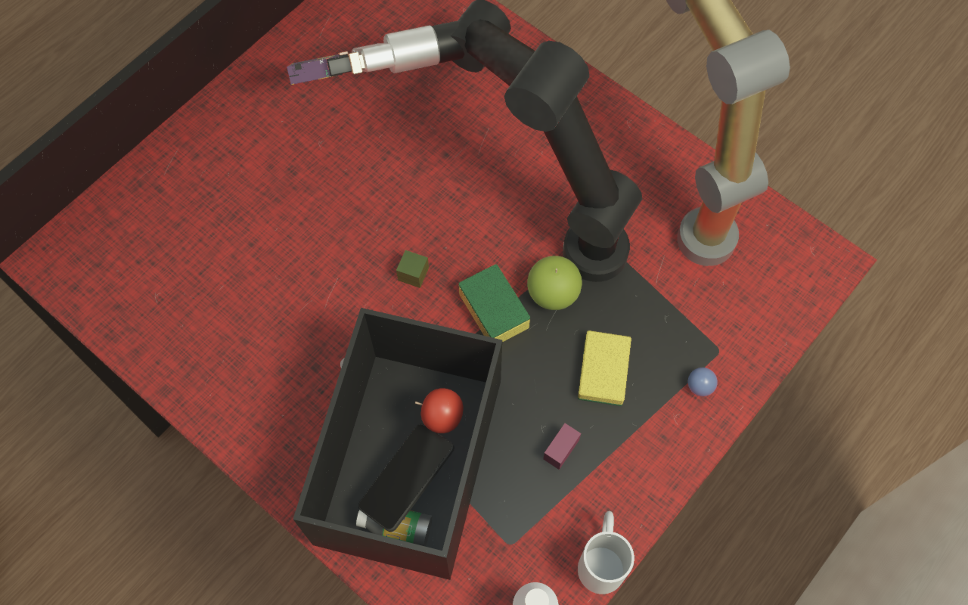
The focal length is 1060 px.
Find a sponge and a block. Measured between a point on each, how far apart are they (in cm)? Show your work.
Sponge: pixel (604, 368), depth ≈ 156.7 cm
Block: pixel (562, 446), depth ≈ 151.0 cm
Gap in the image plane ≈ 12.7 cm
Depth gap = 156.7 - 151.0 = 5.7 cm
Straight-line distance = √(gap in the image plane² + depth gap²) = √(12.7² + 5.7²) = 13.9 cm
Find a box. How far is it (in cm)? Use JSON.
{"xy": [309, 69], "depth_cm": 161.3}
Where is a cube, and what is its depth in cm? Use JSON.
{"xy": [412, 268], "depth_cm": 162.1}
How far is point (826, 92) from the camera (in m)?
2.900
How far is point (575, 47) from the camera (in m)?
2.961
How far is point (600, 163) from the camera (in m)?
1.447
